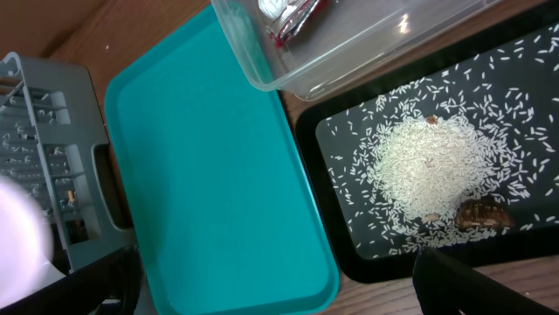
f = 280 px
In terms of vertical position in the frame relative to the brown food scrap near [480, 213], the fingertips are further down.
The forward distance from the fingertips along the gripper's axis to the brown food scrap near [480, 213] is 14cm.
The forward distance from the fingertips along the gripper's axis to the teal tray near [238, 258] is 22cm.
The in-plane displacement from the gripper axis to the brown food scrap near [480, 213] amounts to 19cm right and 8cm down.
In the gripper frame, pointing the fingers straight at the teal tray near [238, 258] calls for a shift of 5cm left and 22cm down.
